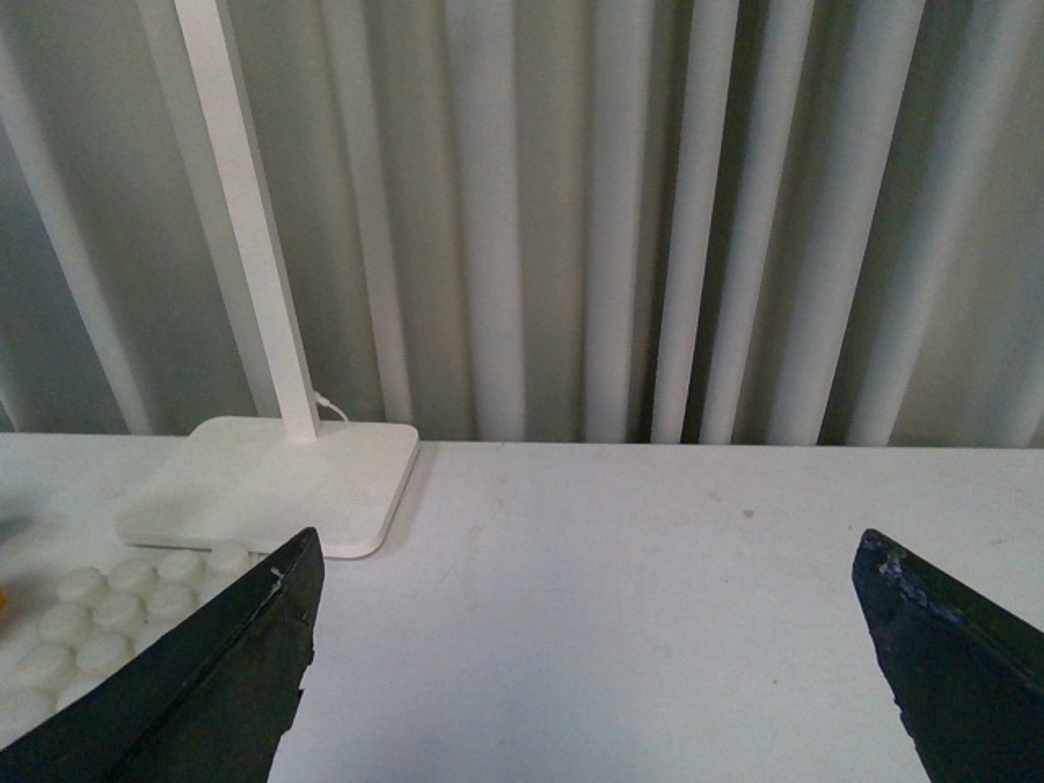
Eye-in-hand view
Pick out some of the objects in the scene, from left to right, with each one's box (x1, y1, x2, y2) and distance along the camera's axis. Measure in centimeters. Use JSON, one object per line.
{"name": "white egg tray", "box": [0, 542, 256, 749], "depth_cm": 40.0}
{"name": "white desk lamp", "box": [116, 0, 418, 558], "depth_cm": 53.2}

